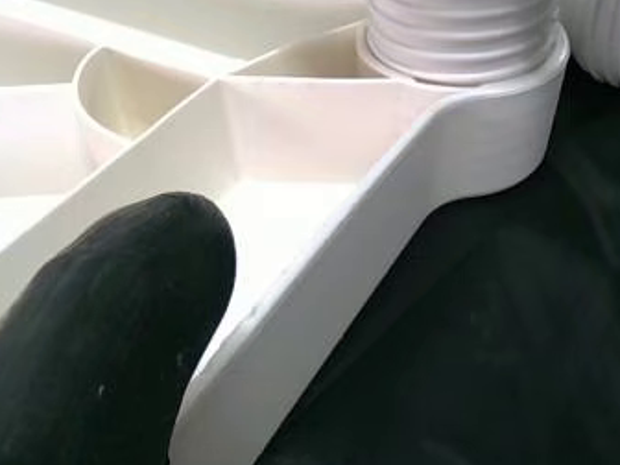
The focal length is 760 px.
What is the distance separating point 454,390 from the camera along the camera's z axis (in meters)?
0.143

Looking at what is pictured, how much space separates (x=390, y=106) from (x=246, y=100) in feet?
0.103

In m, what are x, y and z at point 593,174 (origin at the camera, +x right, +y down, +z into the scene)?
(0.074, -0.015, 0.189)

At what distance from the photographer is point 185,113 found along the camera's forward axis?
0.156 metres

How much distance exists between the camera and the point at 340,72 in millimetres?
181

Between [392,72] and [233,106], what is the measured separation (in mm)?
36

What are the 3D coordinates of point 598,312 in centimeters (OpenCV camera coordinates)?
(6.1, 1.7, 15.3)

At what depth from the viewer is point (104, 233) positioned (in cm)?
8.3

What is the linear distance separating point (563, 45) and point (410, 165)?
0.054 metres

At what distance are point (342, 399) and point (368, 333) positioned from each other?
0.017 meters

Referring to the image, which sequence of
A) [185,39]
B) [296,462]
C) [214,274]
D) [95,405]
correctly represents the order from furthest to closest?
1. [185,39]
2. [296,462]
3. [214,274]
4. [95,405]

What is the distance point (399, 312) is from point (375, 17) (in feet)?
0.212

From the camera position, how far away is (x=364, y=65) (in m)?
0.171

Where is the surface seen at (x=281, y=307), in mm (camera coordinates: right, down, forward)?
(-4, 11, 117)

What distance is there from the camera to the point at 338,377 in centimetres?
14.7

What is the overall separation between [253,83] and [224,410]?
7.7cm

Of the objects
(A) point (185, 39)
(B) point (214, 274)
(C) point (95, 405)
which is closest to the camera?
(C) point (95, 405)

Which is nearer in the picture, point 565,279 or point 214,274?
point 214,274

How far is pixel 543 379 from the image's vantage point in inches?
5.63

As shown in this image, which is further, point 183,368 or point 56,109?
point 56,109

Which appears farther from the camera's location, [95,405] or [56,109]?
[56,109]

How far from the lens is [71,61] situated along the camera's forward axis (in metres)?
0.203

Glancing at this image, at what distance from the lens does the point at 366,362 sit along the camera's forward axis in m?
0.149
